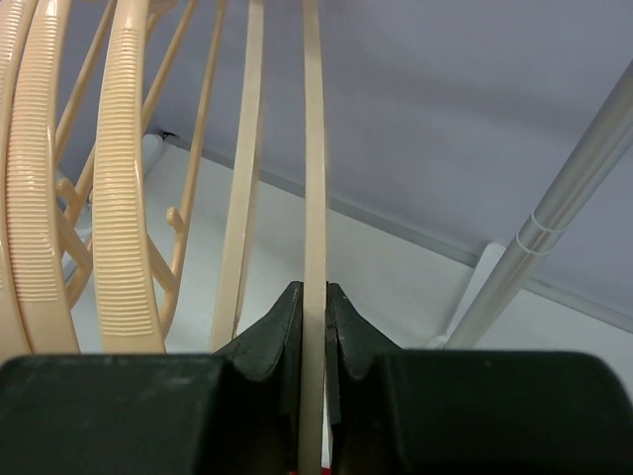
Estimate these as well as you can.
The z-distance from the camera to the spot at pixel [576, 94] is 352 mm.
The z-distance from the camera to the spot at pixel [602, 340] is 479 mm.
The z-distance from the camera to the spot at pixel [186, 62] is 558 mm.
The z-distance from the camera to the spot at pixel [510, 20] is 333 mm.
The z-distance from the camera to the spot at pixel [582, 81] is 342 mm.
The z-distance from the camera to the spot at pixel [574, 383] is 31 mm.
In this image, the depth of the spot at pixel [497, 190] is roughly 468 mm.
